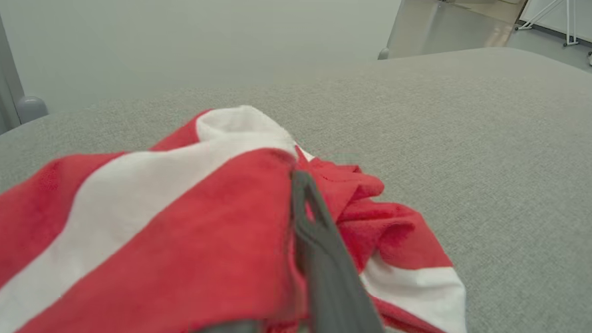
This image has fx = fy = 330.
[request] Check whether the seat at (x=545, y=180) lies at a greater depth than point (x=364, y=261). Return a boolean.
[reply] true
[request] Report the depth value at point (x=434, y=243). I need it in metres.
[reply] 0.162 m
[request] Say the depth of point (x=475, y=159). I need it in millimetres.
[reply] 303 mm
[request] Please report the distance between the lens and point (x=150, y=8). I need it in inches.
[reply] 21.0 in
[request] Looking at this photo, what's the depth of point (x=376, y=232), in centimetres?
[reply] 15.5 cm
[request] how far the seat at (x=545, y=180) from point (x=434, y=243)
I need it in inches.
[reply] 8.0 in
